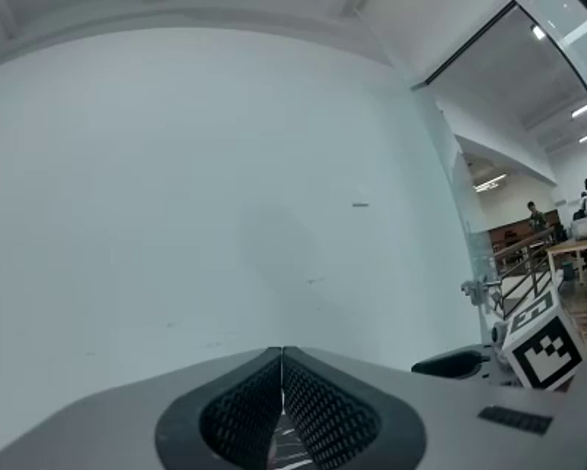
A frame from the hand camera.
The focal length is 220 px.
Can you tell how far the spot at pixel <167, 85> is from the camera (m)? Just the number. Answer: 0.715
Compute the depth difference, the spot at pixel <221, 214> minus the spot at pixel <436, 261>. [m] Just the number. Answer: -0.339
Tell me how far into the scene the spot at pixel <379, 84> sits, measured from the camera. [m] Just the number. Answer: 1.205
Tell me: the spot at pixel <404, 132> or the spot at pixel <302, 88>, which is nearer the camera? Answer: spot at pixel <302, 88>
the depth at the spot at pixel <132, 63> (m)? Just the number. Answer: 0.676
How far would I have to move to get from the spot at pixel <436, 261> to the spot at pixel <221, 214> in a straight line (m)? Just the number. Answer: 1.059
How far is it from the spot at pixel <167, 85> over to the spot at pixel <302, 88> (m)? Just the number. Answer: 0.598
